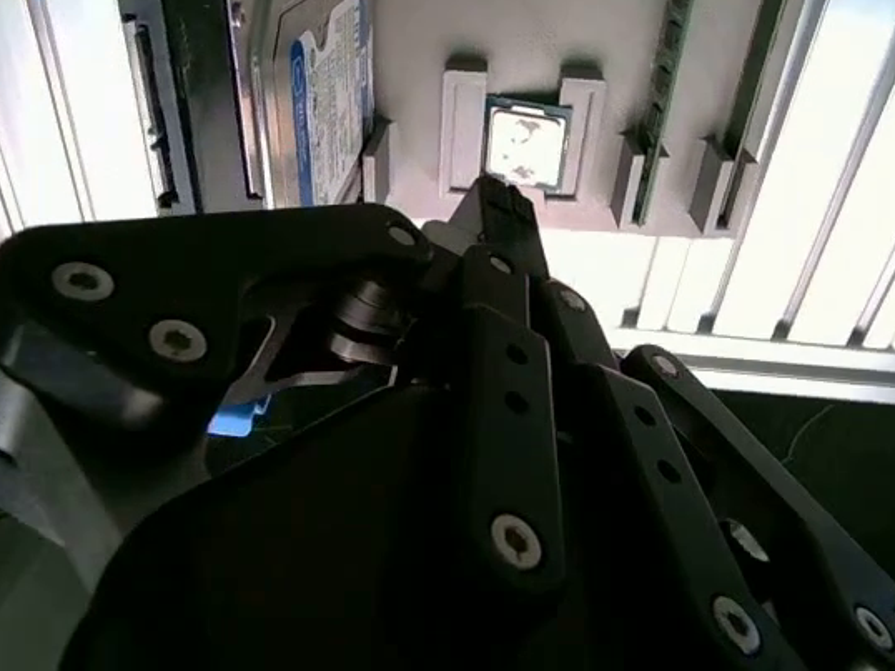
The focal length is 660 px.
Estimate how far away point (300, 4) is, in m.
0.162
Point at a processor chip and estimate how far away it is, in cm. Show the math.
Position in the image: (526, 134)
Opposite edges: (487, 138), (565, 150)
Apparent size = √((565 − 487)² + (150 − 138)²) = 79 px
Real size ≈ 3.3 cm
Distance = focal length × real size / apparent size = 660 × 3.3 / 79 = 27.6 cm
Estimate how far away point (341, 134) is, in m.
0.222
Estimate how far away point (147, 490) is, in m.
0.068
